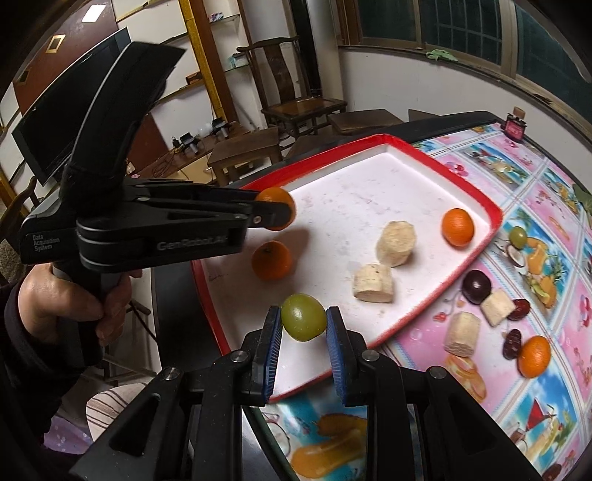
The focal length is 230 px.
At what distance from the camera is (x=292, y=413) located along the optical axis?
0.442 ft

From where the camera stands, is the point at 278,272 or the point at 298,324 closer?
the point at 298,324

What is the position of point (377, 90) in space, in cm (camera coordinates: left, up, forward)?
(-59.5, 129.1, 137.6)

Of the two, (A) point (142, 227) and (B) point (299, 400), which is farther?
(B) point (299, 400)

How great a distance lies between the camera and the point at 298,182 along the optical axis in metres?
0.272

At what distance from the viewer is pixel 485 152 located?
0.291 meters

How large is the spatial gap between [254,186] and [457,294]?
0.239m

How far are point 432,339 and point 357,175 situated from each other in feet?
0.693

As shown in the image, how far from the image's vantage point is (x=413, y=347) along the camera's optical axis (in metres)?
0.150

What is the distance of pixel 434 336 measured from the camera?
0.151m

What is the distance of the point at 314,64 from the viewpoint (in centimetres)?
126.4

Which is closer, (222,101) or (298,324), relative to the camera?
(298,324)

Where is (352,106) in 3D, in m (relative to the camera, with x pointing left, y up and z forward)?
(-0.462, 1.354, 1.726)

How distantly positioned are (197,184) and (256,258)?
79mm

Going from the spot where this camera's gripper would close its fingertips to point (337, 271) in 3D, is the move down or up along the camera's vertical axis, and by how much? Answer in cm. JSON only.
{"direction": "up", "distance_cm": 2.2}

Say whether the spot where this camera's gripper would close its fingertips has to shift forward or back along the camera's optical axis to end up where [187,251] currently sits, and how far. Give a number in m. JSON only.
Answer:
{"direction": "back", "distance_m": 0.039}

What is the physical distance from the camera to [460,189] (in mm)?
218

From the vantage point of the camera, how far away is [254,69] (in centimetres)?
115.9

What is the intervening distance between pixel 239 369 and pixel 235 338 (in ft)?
0.366

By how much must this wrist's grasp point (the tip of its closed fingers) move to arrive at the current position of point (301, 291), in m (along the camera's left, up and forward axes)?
(0.002, 0.005, 0.062)

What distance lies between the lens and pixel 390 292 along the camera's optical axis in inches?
6.00

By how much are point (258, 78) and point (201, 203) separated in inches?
64.47

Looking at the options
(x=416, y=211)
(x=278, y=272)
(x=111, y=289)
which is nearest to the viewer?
(x=111, y=289)

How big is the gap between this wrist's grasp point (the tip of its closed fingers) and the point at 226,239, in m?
0.063

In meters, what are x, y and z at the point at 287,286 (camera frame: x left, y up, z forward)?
(0.013, -0.028, 0.195)

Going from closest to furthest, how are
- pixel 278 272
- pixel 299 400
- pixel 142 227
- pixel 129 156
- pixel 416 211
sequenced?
pixel 142 227, pixel 299 400, pixel 278 272, pixel 416 211, pixel 129 156

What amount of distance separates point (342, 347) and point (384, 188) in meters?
0.221
